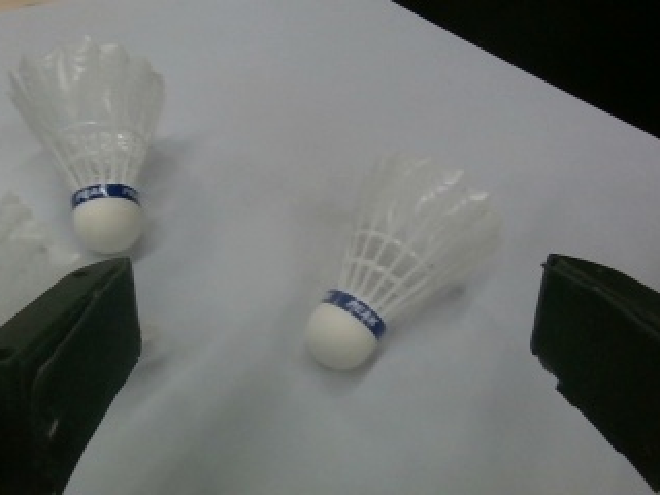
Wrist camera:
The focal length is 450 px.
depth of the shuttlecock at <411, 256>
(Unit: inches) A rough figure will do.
7 in
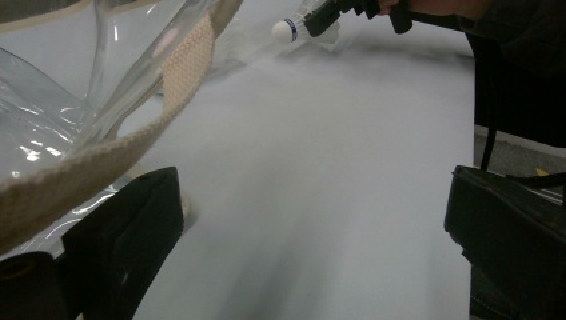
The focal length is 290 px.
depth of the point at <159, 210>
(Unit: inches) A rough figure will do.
3 in
